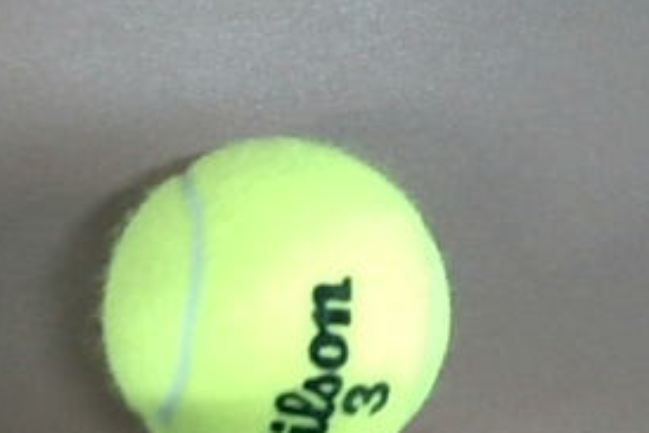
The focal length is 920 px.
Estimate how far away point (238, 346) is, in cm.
15.5
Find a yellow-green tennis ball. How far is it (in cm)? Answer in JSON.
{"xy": [273, 294], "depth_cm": 15.4}
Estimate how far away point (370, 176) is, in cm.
17.5
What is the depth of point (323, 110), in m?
0.211
